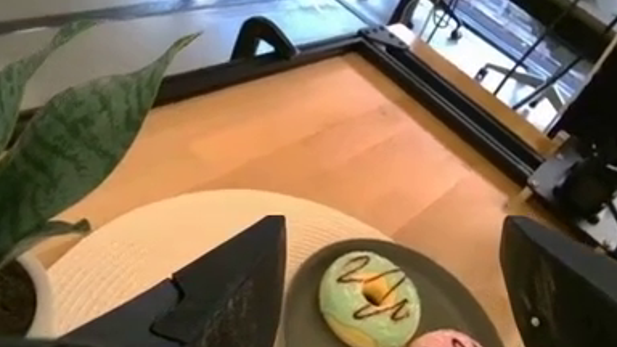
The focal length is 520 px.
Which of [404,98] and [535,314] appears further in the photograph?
[404,98]

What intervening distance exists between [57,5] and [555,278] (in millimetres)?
2807

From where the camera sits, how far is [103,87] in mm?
238

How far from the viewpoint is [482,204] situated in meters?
0.614

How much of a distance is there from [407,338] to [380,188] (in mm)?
197

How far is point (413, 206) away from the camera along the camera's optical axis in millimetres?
562

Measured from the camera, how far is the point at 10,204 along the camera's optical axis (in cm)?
23.2

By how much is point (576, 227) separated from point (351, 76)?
36.5 centimetres

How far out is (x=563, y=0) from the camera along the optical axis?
119.7 cm

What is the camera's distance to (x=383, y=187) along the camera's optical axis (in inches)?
22.24

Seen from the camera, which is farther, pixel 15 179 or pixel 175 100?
pixel 175 100

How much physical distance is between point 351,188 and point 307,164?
52 millimetres

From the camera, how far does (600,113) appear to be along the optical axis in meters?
1.179

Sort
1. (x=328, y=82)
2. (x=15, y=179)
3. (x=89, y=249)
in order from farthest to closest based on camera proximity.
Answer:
(x=328, y=82), (x=89, y=249), (x=15, y=179)

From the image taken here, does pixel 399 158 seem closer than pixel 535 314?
No

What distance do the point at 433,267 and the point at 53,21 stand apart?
2.420 meters

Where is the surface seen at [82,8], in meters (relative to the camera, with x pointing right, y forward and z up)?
(-1.088, 2.518, 0.797)

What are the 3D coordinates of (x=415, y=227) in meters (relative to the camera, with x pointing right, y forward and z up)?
(0.111, 0.538, -0.055)

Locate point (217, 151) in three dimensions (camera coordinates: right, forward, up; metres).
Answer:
(-0.087, 0.505, 0.021)

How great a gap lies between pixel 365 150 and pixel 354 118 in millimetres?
58

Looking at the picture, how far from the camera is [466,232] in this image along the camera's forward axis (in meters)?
0.564

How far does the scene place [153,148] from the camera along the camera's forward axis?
478 millimetres

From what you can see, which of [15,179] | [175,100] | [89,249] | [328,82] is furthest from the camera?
[328,82]
